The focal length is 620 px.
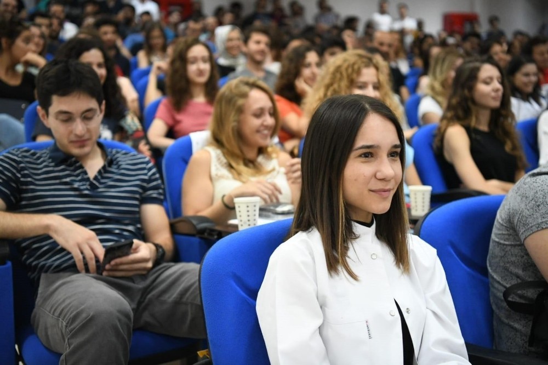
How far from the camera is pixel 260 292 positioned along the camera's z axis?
1.28 m

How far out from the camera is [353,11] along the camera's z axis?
14.2 m

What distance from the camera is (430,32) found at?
1472cm

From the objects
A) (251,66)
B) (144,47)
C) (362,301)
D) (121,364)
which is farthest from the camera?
(144,47)

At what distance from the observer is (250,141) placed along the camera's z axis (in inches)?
101

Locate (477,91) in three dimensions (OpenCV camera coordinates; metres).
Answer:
(0.97, -0.43, 2.95)

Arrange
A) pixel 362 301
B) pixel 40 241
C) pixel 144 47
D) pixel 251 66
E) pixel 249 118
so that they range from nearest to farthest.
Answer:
pixel 362 301 < pixel 40 241 < pixel 249 118 < pixel 251 66 < pixel 144 47

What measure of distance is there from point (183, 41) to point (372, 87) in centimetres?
157

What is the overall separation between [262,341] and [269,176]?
1330 mm

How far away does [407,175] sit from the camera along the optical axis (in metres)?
2.87

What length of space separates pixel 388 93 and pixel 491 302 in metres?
1.52

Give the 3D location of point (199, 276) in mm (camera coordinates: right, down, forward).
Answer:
(-157, 198, 1307)

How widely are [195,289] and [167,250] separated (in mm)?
307

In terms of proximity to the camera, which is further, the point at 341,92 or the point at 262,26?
the point at 262,26

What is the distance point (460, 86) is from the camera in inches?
118

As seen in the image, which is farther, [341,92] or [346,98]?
[341,92]

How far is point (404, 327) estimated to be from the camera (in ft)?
4.30

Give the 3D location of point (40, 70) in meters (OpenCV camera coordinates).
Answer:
(-0.79, -0.38, 2.10)

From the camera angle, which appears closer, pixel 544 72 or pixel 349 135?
pixel 349 135

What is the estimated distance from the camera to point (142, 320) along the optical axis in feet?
5.94

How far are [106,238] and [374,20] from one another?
1186 centimetres

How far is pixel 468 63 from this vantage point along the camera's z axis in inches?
119

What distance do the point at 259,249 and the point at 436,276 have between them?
406 mm
